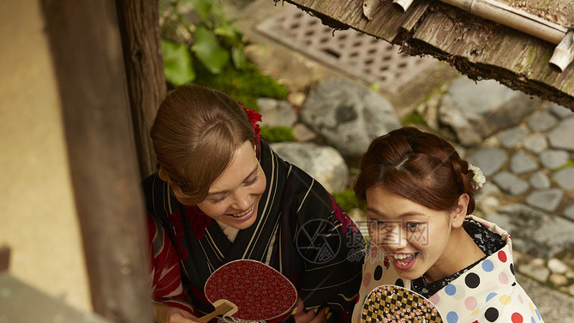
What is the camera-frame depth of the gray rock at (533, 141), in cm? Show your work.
Opposite edges: (522, 143), (547, 143)
Real size parallel to the image plane: about 22.4 cm
Size in pixels = 547 - 522 = 25 px
Focal length: about 740 px
Distance from the camera = focal length * real size / size in pixels = 740 * 22.4 / 25 = 663.0 cm
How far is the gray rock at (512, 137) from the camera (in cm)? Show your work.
Opposite edges: (499, 142), (527, 129)
Real size parallel to the image plane: about 28.2 cm
Size in pixels = sqrt((527 - 499)^2 + (142 - 129)^2) = 31 px
Distance from the camera = focal length * real size / size in pixels = 740 * 28.2 / 31 = 673.2 cm
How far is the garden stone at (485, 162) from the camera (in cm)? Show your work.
Opposite edges: (477, 150), (500, 168)
Real size parallel to the image plane: about 25.9 cm
Size in pixels = sqrt((500 - 477)^2 + (168 - 150)^2) = 29 px
Distance from the camera = focal length * real size / size in pixels = 740 * 25.9 / 29 = 660.9 cm
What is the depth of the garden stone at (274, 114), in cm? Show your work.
Opposite edges: (258, 112), (297, 112)
Real size parallel to the image plane: about 34.9 cm
Size in pixels = 297 - 258 = 39 px
Distance from the camera = focal length * real size / size in pixels = 740 * 34.9 / 39 = 662.2 cm
